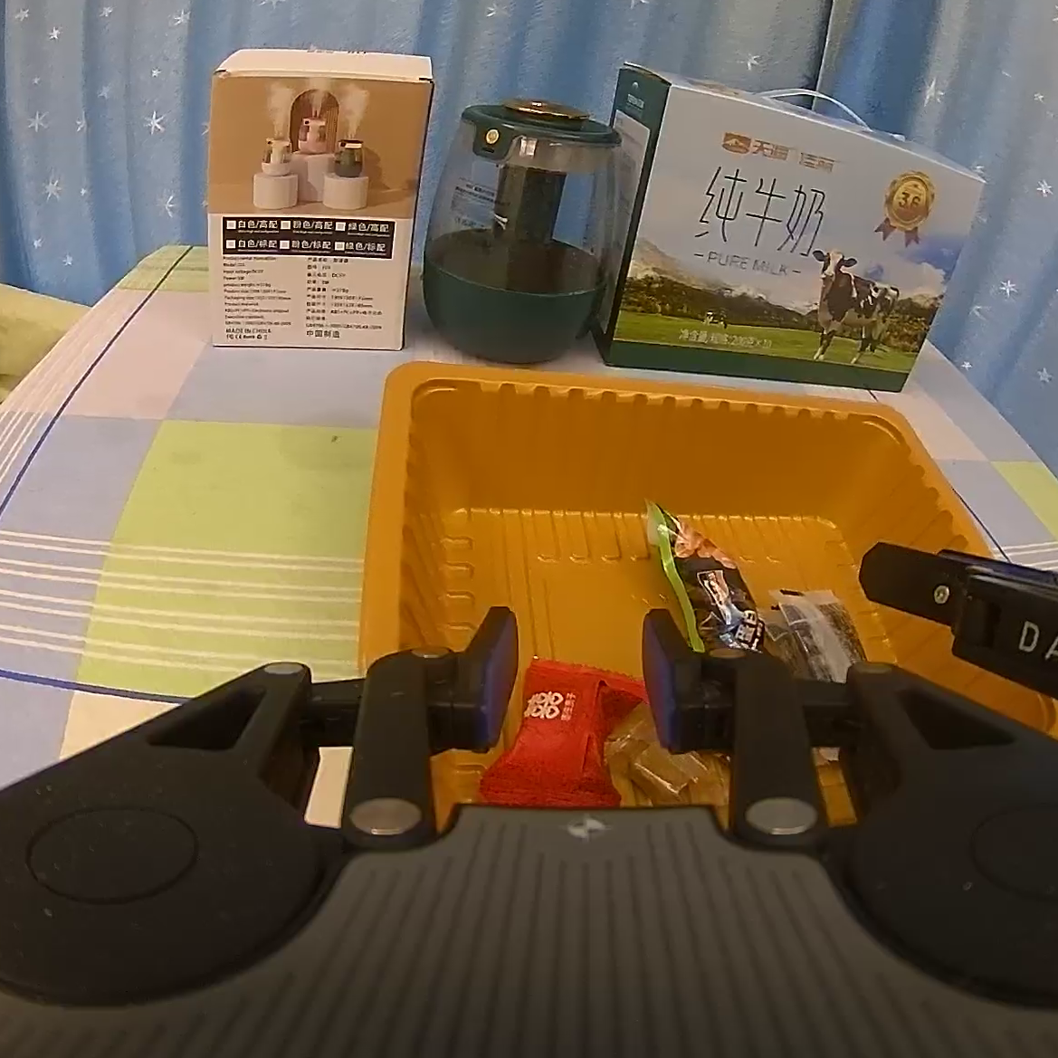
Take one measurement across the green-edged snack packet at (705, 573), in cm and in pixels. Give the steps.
Actual size ≈ 2.9 cm
Edges: (672, 587), (734, 563)
Size in pixels = √((734 - 672)² + (587 - 563)²) = 66 px
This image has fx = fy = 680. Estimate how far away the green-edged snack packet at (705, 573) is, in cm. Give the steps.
Depth = focal length · actual size / size in pixels = 680 · 2.9 / 66 = 29.9 cm
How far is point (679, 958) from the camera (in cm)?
4.2
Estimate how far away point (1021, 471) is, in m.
0.486
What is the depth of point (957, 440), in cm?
50.5
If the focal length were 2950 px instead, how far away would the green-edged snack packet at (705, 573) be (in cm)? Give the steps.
Depth = focal length · actual size / size in pixels = 2950 · 2.9 / 66 = 129.6 cm
